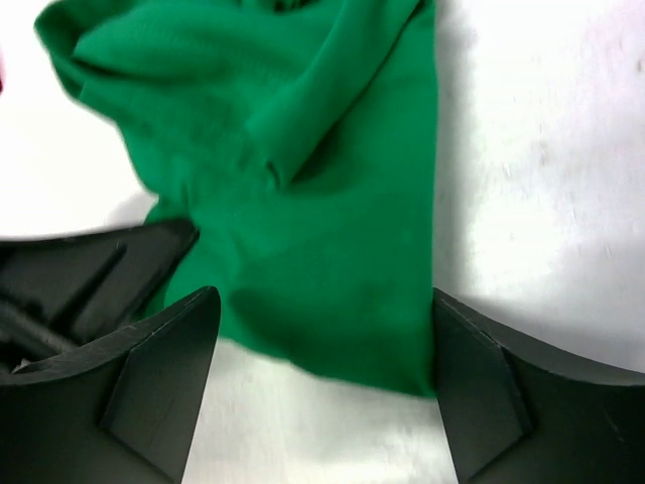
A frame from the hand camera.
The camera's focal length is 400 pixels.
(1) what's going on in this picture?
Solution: a dark gripper is reaching toward a crumpled green cloth lying on a pale, shiny surface.
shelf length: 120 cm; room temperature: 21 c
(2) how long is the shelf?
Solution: the shelf is 120 cm long.
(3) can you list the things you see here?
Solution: i see a green piece of fabric, dark gripper fingers and a whitish surface.
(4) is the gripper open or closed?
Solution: it looks open
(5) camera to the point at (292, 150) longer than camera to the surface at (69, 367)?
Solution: yes
